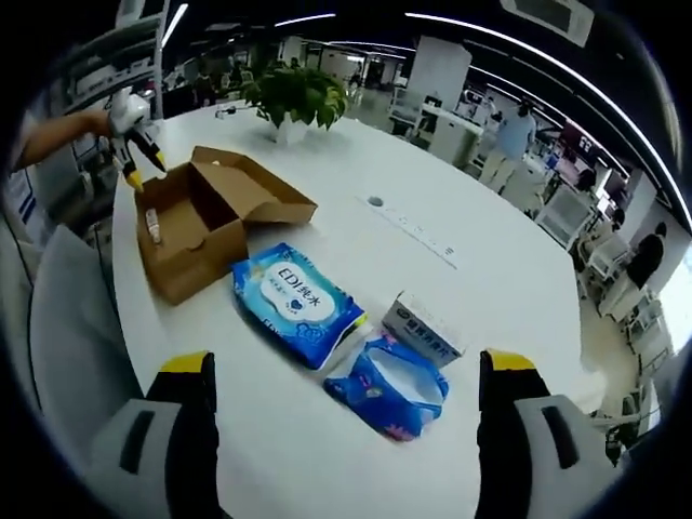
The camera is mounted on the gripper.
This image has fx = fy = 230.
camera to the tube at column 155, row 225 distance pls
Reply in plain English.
The distance from the camera to the tube at column 155, row 225 is 13.2 in.
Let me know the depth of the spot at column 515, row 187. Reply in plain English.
The photo places the spot at column 515, row 187 at a depth of 83.0 in.
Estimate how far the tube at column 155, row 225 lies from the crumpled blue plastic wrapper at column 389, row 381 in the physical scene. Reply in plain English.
The crumpled blue plastic wrapper at column 389, row 381 and the tube at column 155, row 225 are 19.2 in apart.
